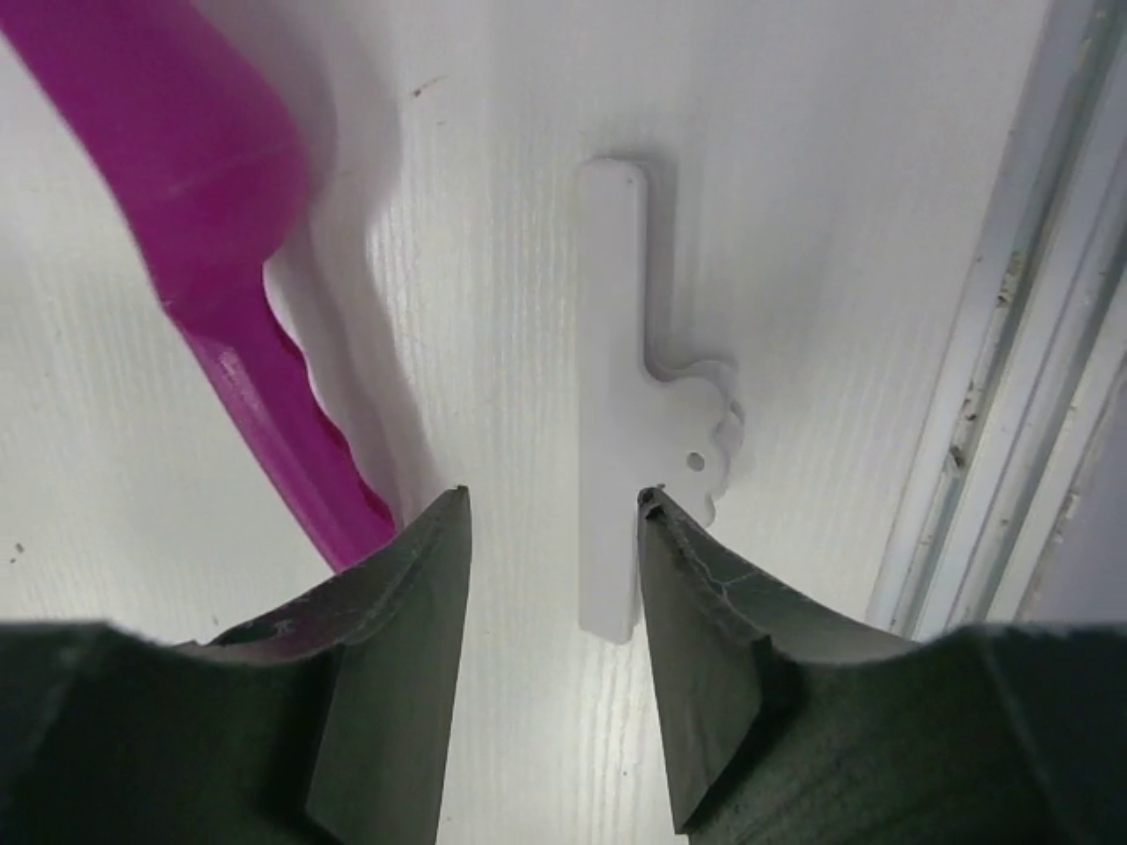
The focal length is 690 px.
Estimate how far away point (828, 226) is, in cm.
17.8
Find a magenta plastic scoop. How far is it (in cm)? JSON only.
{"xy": [198, 150], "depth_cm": 15.7}
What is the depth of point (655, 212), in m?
0.182
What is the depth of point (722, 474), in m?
0.207
